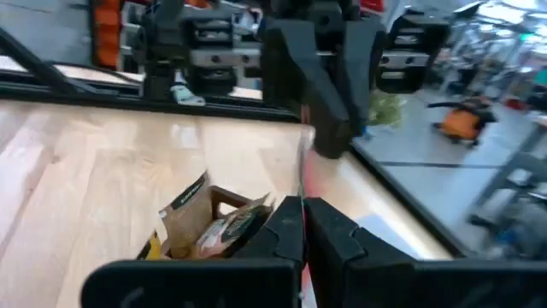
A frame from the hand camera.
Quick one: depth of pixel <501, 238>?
1363 millimeters.
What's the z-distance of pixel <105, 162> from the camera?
356 millimeters.
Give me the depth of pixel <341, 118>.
142 millimeters.
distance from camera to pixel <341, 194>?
434 millimeters.
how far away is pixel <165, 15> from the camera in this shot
411 millimeters.
